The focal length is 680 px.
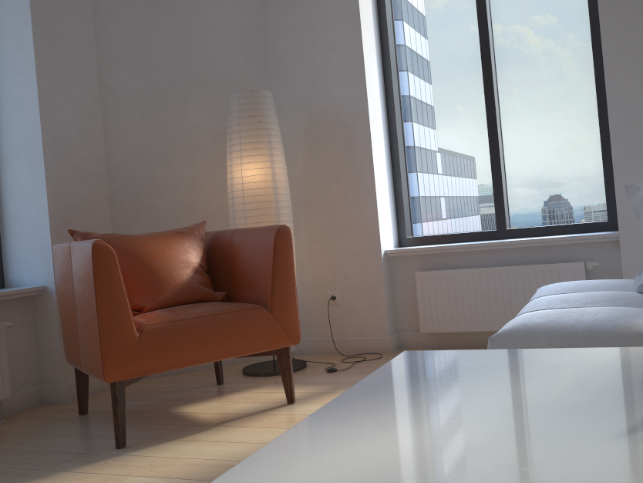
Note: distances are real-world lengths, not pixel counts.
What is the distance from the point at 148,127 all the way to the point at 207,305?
1.47m

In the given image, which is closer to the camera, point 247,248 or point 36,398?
point 247,248

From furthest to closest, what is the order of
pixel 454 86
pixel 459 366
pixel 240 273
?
pixel 454 86
pixel 240 273
pixel 459 366

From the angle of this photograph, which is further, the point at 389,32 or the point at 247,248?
the point at 389,32

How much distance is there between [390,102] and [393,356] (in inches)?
62.3

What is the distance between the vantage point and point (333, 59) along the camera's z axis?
13.3 ft

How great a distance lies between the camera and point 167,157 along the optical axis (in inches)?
159

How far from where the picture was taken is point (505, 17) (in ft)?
13.4

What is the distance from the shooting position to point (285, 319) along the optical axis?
300 centimetres

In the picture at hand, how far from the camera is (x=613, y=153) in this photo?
11.3 feet

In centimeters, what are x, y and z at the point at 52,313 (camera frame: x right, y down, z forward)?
(-136, 36, 352)

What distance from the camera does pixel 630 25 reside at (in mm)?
3393

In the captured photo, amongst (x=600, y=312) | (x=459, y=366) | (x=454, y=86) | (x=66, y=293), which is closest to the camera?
(x=459, y=366)

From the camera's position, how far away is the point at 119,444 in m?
2.63

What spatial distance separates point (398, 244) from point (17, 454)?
2439mm

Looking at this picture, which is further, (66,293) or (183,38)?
(183,38)

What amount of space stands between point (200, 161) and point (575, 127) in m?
2.23

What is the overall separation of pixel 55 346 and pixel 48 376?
170mm

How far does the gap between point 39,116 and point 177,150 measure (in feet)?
2.64

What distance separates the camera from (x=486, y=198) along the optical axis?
419 centimetres

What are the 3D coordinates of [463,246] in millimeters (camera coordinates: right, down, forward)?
(809, 29, 3863)

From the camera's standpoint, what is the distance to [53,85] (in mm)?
3593

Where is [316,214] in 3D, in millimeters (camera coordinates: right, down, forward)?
(-30, -162, 4161)
